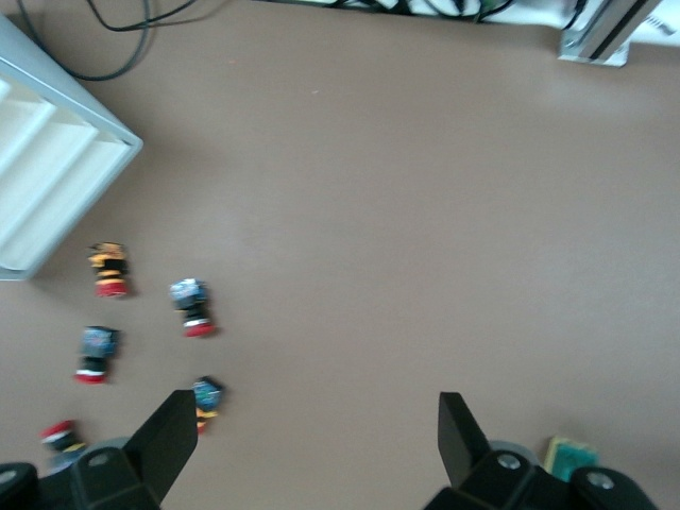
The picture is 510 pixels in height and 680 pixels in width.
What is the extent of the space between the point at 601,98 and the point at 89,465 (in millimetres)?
647

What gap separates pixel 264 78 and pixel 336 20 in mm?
133

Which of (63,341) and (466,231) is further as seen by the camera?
(63,341)

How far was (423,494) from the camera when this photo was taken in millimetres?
529

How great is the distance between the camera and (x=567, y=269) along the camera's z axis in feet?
1.727

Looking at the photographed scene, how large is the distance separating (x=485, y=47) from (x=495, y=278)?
1.042ft

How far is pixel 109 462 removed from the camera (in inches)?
4.10

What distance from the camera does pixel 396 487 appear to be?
0.535 meters

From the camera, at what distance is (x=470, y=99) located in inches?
21.98

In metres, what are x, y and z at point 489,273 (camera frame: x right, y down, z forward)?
(0.191, 0.018, 0.539)

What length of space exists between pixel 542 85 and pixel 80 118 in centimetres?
60.5

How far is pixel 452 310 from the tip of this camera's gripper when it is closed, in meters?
0.408

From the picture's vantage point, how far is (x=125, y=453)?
11.3 cm

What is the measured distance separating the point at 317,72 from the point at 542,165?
33.7cm

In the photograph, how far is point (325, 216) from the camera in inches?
22.60

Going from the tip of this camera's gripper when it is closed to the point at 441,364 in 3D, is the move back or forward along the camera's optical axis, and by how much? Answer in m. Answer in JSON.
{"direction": "forward", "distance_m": 0.375}

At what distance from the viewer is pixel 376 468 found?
1.770 ft

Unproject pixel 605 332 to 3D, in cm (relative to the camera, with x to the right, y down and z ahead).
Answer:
(33.0, 9.1, 51.5)

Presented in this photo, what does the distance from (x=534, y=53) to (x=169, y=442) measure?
623 mm

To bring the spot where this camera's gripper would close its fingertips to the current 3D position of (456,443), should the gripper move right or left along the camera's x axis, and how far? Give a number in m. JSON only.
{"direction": "right", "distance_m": 0.044}

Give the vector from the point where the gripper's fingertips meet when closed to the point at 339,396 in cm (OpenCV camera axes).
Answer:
(0.5, 12.2, 38.9)

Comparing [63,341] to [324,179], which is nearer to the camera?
[324,179]

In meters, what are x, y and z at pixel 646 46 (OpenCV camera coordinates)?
(0.394, -0.277, 0.532)

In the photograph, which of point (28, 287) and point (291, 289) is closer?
point (291, 289)

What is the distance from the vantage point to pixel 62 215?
23.73 inches
